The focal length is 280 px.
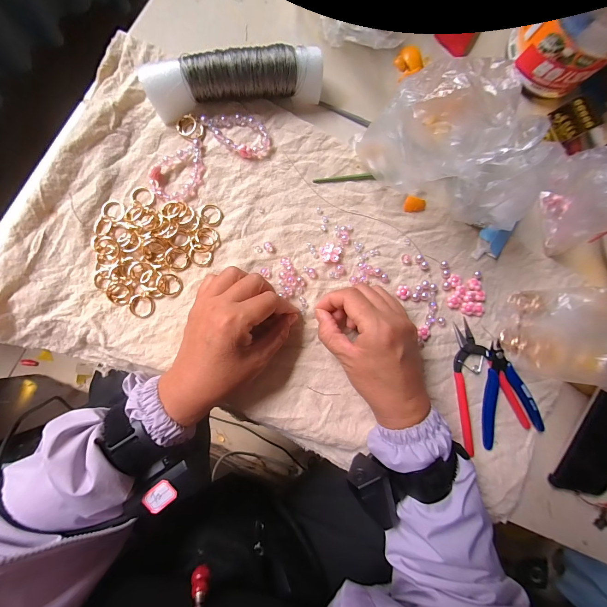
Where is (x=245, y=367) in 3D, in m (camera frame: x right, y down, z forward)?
(-0.051, 0.056, 0.245)

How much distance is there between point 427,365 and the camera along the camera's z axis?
0.32 metres

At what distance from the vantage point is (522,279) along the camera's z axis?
1.132 feet

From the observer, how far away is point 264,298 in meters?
0.25

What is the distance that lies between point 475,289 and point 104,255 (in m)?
0.40

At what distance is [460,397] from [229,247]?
30.8 centimetres

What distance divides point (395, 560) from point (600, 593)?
3.224 feet

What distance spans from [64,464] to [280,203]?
0.967 ft

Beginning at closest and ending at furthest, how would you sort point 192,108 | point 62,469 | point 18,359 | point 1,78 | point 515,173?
1. point 62,469
2. point 515,173
3. point 192,108
4. point 1,78
5. point 18,359

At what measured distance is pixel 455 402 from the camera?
0.32m

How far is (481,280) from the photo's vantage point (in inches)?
13.18

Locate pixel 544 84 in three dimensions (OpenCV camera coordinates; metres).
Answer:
(0.295, -0.268, 0.341)

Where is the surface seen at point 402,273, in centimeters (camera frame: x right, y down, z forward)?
(11.5, -3.5, 32.2)

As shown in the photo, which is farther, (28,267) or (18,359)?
(18,359)

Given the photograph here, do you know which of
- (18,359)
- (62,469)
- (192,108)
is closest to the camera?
(62,469)

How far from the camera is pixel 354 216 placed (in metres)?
0.32

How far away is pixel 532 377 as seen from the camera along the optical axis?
331 mm

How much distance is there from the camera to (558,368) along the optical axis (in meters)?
0.34

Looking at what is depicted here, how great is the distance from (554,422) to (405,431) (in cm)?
23.7

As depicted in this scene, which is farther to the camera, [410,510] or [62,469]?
[410,510]

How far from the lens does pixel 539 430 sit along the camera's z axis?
1.098ft

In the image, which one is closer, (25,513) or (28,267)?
(25,513)

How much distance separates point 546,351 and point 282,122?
409 mm
